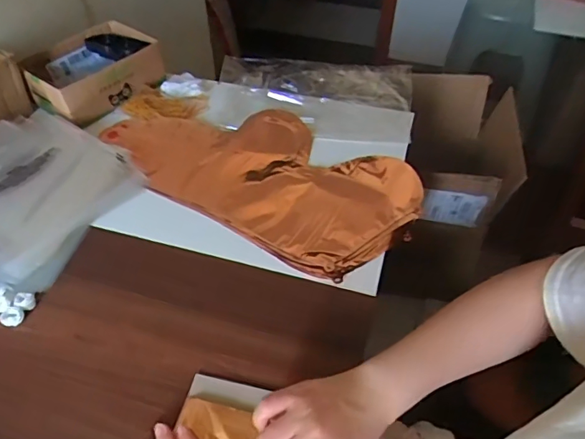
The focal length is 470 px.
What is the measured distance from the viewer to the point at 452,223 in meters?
0.82

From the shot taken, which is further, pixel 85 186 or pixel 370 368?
pixel 85 186

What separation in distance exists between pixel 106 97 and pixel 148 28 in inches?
55.58

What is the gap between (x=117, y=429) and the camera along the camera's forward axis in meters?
0.41

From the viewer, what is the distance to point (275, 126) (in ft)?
2.30

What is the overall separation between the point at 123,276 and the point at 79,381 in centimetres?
12.2

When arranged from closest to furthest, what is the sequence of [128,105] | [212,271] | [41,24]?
[212,271], [128,105], [41,24]

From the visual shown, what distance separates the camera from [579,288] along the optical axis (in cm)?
38.4

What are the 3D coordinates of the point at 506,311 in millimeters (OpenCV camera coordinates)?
(194, 83, 432)

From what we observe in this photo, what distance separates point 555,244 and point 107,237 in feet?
2.92

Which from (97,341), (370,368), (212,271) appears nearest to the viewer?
(370,368)

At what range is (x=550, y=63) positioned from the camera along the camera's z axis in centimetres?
149.4

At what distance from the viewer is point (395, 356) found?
1.368 ft

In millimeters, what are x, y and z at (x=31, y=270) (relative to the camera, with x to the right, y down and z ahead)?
(-291, 57, 513)

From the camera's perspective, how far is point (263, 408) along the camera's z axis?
38.2 centimetres

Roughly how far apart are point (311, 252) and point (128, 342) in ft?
0.73

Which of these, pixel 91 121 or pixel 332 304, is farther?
pixel 91 121

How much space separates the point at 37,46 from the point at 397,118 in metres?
0.64

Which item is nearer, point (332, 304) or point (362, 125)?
point (332, 304)

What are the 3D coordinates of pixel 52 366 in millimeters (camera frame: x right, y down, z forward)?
(-238, 145, 456)

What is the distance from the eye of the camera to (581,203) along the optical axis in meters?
0.94

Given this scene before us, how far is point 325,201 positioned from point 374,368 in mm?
244

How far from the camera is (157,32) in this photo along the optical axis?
1.97 meters
